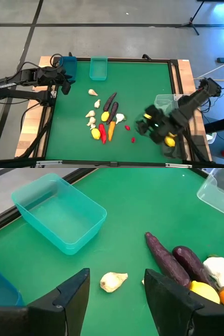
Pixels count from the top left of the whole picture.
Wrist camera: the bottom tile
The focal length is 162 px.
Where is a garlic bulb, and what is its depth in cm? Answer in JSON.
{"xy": [112, 281], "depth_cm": 31.5}
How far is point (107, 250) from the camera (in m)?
0.38
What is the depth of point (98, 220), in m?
0.40
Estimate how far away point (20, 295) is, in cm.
27.4
